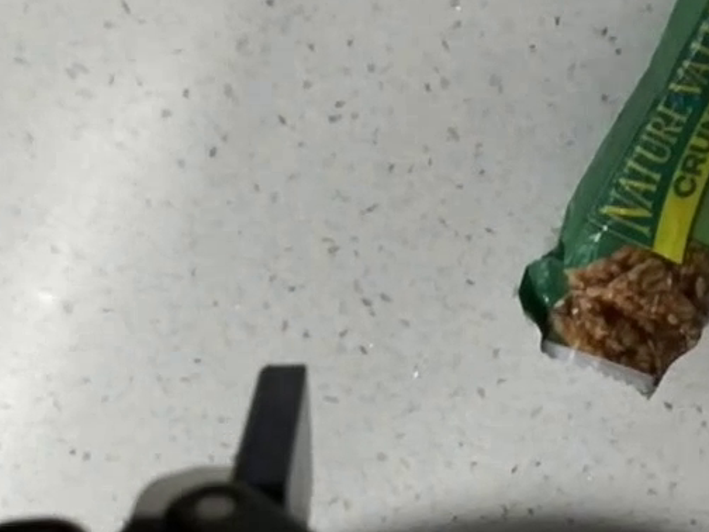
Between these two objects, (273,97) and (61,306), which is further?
(61,306)

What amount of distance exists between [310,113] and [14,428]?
131 mm

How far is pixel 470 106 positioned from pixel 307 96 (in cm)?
4.2

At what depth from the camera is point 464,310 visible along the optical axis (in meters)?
0.277

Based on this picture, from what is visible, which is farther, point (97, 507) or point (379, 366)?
point (97, 507)

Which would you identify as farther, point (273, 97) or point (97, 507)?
point (97, 507)

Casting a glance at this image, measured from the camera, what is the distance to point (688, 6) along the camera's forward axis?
23.3 centimetres

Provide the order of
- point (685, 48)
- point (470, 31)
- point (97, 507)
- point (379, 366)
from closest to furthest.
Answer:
point (685, 48) → point (470, 31) → point (379, 366) → point (97, 507)

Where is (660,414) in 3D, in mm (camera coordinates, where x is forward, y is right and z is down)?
(279, 84, 41)

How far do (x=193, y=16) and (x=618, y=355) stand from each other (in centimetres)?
13.7

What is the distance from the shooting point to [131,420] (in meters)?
0.300

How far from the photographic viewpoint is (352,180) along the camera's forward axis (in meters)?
0.270

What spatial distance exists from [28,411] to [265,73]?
0.123m

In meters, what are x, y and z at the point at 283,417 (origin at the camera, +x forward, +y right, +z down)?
(0.139, -0.010, 0.020)

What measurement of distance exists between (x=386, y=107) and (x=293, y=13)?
33mm

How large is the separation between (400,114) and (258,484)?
15.8 centimetres

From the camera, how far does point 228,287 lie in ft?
0.931

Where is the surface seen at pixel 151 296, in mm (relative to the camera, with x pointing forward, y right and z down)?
(288, -56, 8)

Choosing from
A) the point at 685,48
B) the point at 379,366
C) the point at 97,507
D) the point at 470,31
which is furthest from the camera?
the point at 97,507

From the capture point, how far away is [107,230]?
283 mm

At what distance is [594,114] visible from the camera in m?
0.257

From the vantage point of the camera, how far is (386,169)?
268mm

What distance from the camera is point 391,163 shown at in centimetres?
26.7
